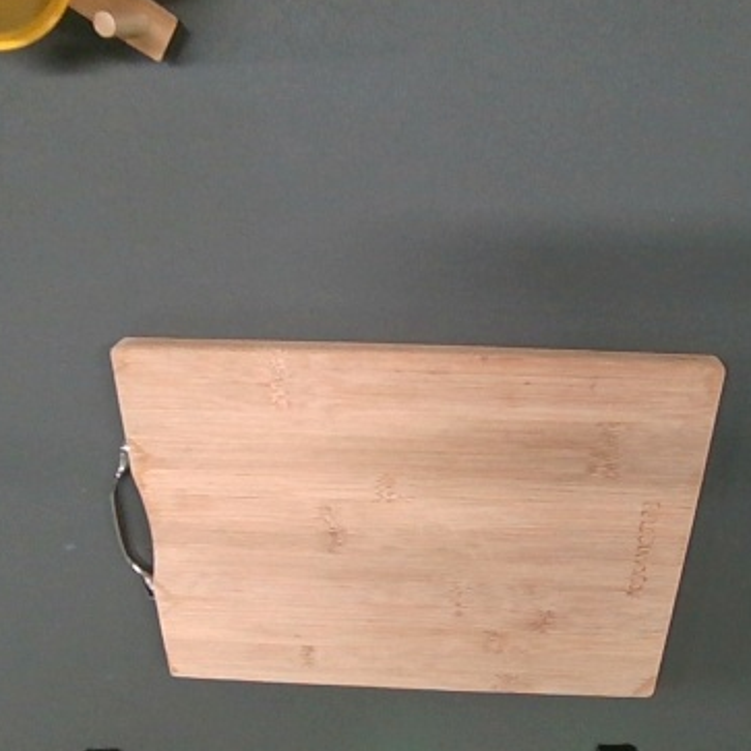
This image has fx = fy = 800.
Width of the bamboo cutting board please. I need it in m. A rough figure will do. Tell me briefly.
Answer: The physical width of the bamboo cutting board comes out to 0.32 metres.
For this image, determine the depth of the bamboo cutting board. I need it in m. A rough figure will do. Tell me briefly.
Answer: The camera is separated from the bamboo cutting board by 0.48 metres.
